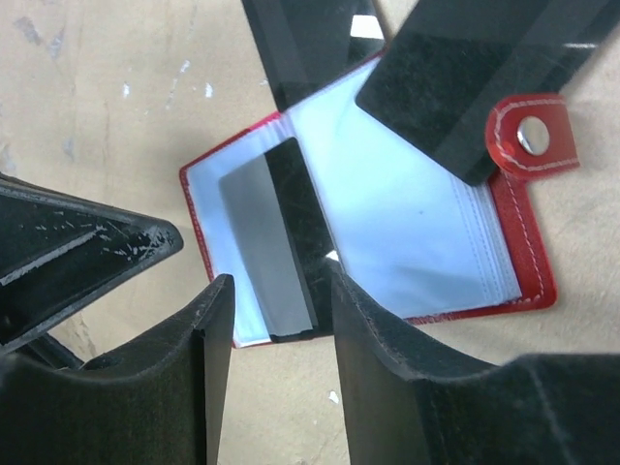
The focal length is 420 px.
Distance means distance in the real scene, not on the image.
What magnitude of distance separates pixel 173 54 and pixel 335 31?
0.324 ft

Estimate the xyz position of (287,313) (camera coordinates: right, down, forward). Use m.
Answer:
(-0.011, 0.037, 0.194)

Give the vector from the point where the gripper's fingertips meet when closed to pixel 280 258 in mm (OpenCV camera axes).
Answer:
(-4, -6, 44)

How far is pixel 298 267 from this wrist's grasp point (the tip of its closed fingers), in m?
0.04

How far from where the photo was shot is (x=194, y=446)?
0.273 feet

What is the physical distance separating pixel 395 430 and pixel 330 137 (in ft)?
0.41

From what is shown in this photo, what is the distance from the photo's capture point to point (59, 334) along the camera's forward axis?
0.36 metres

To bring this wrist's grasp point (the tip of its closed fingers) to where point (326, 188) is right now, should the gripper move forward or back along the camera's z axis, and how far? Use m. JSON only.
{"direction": "forward", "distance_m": 0.026}

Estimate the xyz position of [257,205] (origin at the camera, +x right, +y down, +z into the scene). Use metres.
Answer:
(-0.025, -0.012, 0.197)

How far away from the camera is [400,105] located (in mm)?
151

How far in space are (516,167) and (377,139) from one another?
6.2 centimetres

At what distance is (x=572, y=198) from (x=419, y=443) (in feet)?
0.36

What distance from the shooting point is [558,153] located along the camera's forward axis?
0.371ft

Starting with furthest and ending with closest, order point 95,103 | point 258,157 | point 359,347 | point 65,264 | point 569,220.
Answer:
1. point 95,103
2. point 258,157
3. point 65,264
4. point 569,220
5. point 359,347

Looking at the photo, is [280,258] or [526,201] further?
[280,258]

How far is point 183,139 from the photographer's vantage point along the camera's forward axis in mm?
228

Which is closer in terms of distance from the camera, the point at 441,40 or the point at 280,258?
the point at 441,40

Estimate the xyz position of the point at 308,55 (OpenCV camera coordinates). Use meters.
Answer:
(-0.001, -0.074, 0.177)

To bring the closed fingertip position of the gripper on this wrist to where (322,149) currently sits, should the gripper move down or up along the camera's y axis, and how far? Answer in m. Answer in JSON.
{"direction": "up", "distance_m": 0.051}

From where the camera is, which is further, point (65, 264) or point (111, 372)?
point (65, 264)

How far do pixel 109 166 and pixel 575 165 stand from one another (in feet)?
0.84

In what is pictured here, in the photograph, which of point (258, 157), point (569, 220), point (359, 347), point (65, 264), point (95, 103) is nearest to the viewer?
point (359, 347)

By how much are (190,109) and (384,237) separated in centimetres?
12.7

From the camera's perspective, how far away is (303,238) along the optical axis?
18.5 centimetres

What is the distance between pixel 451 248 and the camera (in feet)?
0.50

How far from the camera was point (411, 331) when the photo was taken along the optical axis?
0.09 meters

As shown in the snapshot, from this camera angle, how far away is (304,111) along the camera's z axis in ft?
0.58
